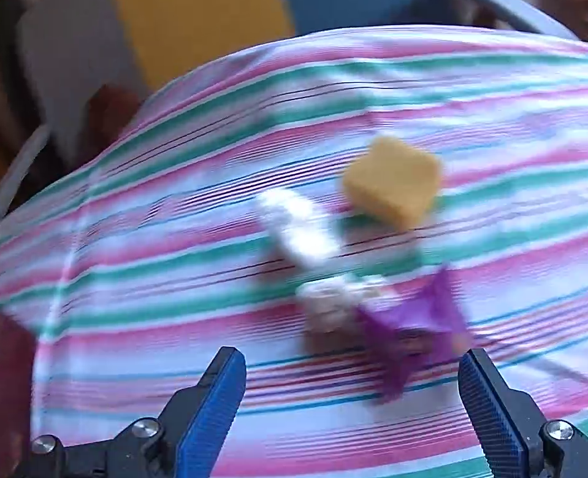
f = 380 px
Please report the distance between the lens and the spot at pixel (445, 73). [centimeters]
34.5
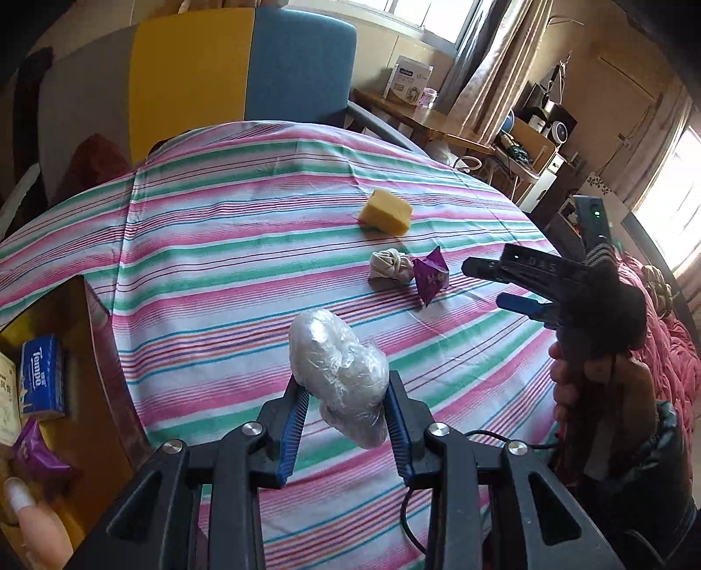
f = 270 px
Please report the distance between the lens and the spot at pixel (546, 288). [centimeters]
16.2
